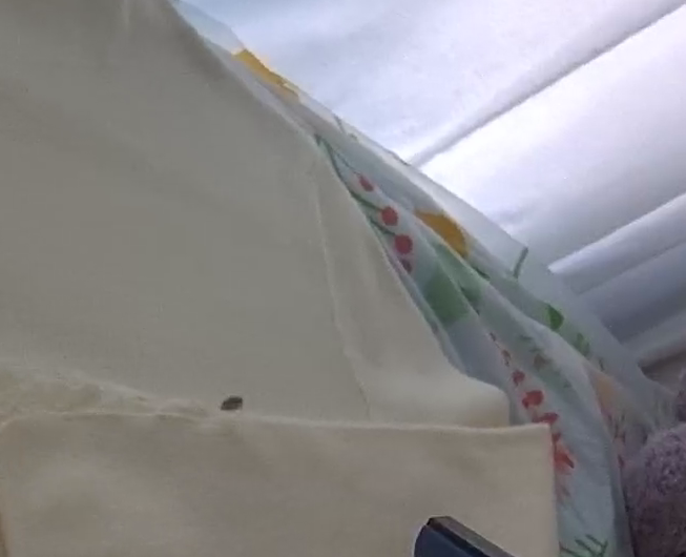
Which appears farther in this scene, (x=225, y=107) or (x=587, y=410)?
(x=587, y=410)

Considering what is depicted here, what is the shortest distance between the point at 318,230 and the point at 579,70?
27.9 centimetres

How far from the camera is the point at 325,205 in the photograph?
403 millimetres

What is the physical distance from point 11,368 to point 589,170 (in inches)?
20.51

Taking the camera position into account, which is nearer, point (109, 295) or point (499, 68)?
point (109, 295)

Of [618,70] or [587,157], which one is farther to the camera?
[587,157]

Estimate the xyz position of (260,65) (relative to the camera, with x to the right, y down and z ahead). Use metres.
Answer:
(-0.051, -0.142, 0.512)

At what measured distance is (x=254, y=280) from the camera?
0.326 m

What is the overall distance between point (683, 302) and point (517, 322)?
1.256 ft

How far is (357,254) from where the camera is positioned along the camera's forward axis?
1.331 feet

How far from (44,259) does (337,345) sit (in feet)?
0.491

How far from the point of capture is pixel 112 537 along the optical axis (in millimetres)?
211

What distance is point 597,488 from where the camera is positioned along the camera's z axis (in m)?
0.514

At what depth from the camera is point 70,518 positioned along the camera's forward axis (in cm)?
20.2

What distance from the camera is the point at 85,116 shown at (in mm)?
293

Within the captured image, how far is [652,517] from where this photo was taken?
54.2 cm

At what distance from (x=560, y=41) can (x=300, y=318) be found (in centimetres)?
31.6

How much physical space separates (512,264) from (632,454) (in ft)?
0.634

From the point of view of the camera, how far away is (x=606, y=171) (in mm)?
622

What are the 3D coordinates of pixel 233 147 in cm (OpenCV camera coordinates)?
(-5.0, -6.2, 36.5)

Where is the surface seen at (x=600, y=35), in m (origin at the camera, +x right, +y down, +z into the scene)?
(0.188, -0.171, 0.521)

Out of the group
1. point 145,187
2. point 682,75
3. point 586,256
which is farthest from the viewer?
point 586,256

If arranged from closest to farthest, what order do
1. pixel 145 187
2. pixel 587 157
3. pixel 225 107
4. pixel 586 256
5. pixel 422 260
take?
pixel 145 187, pixel 225 107, pixel 422 260, pixel 587 157, pixel 586 256
